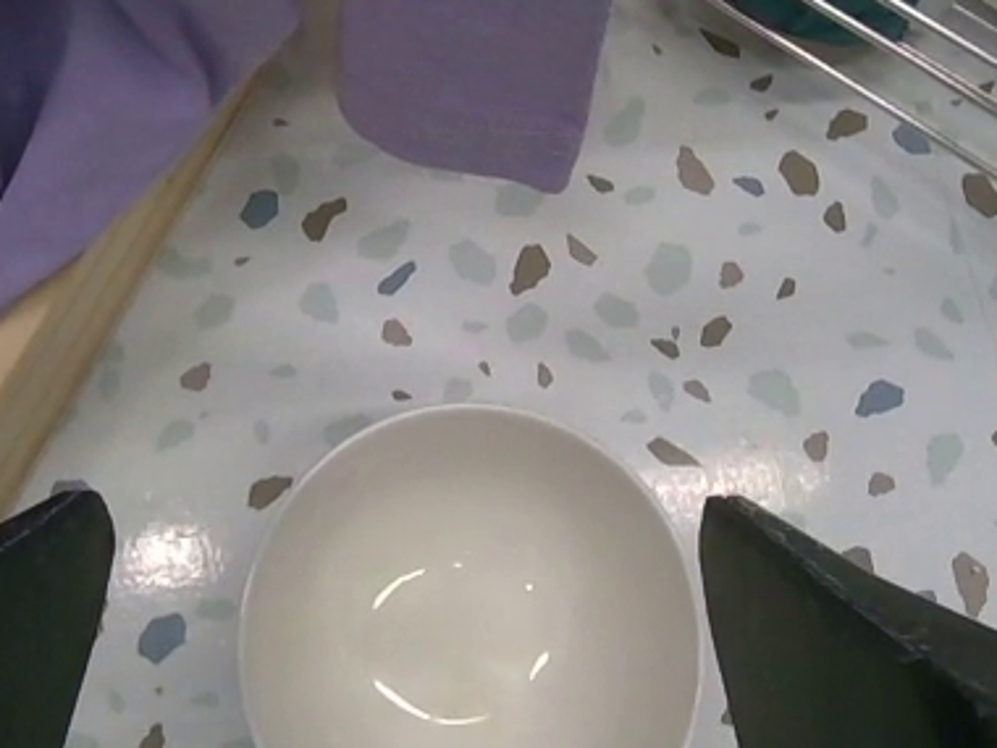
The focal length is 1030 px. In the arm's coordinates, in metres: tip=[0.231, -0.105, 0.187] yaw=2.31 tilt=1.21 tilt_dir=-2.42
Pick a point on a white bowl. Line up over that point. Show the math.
White bowl: at (470, 620)
Going straight down, the gripper lands at: (384, 642)
Offset right in the picture ≈ 0.027 m
Offset up in the picture ≈ 0.007 m
Picture right, in the arm's axes = (cos(yaw), sin(yaw)) = (cos(2.31), sin(2.31)) = (-0.674, 0.739)
Picture up, in the arm's axes = (-sin(yaw), cos(yaw)) = (-0.739, -0.674)
Move = offset right × picture right + offset up × picture up = 0.027 × (-0.674, 0.739) + 0.007 × (-0.739, -0.674) = (-0.023, 0.015) m
New position = tip + move = (0.231, -0.105) + (-0.023, 0.015) = (0.208, -0.090) m
Length of the move = √((-0.023)² + 0.015²) = 0.027 m
Lined up before moving (within 0.02 m)? 0.027 ≥ 0.02, so no
